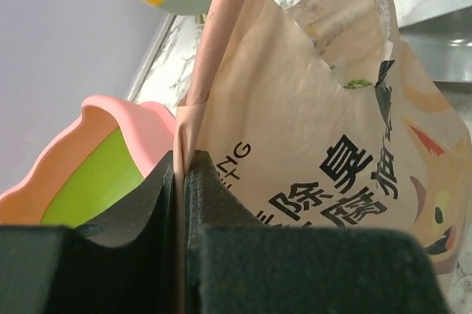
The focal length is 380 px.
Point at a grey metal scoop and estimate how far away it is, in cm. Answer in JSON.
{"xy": [464, 46], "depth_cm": 35.8}
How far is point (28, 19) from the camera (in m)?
0.58
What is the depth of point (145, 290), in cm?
5.7
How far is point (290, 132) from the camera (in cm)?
16.1
